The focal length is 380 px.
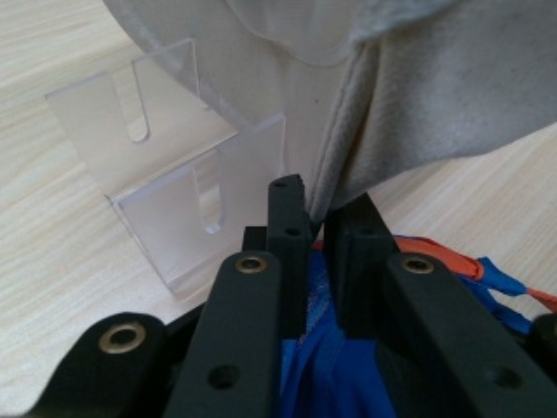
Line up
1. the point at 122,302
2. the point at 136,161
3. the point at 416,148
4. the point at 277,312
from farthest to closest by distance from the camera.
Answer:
the point at 136,161 → the point at 122,302 → the point at 416,148 → the point at 277,312

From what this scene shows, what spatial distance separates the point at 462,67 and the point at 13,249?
0.20 metres

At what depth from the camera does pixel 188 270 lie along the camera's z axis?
0.550ft

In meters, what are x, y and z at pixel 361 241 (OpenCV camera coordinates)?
(0.018, 0.007, 0.083)

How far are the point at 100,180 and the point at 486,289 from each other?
18.7 cm

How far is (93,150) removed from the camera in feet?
0.56

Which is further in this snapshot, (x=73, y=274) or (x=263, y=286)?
(x=73, y=274)

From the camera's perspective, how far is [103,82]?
0.497 feet

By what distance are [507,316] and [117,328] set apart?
0.518 feet

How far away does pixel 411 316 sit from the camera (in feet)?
0.20

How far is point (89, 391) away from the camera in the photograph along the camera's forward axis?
50 mm

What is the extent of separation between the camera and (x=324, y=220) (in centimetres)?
10.3

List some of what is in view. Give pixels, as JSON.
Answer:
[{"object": "clear plastic stand", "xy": [173, 175]}]

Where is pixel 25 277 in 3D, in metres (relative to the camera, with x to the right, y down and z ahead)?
(-0.116, 0.032, 0.175)

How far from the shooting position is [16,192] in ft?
0.67

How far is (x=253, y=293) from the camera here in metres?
0.07

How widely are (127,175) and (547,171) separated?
23.3cm

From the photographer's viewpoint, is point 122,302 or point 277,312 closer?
point 277,312
